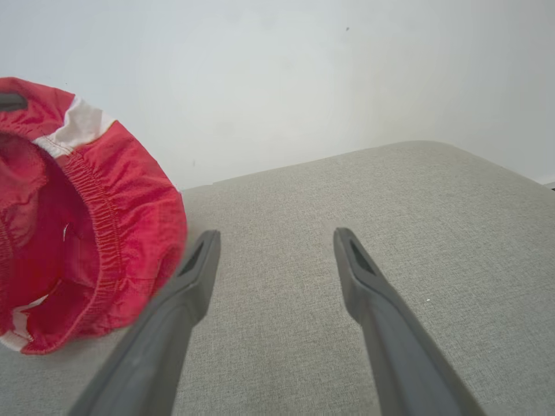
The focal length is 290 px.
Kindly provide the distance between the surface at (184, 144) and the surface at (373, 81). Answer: about 44.8 centimeters
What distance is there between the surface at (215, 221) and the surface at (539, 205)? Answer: about 37.5 centimeters
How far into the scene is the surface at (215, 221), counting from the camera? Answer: about 36.6 centimeters
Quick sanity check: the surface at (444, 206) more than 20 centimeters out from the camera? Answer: yes
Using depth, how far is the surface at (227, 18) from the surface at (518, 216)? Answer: about 59.2 centimeters
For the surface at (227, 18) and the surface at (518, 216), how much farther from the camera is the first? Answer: about 29.7 centimeters
